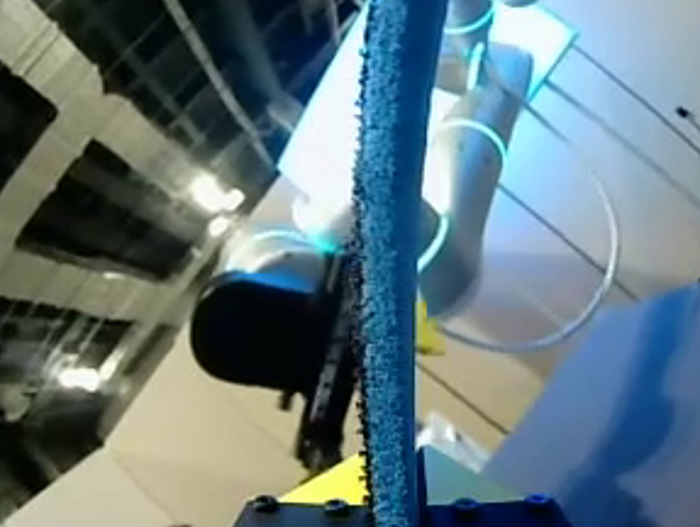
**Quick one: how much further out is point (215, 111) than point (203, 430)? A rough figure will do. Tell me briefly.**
Approximately 3.6 m.

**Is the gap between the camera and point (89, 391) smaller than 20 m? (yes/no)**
yes

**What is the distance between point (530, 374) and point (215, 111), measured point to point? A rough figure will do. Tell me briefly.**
I get 5.2 m.

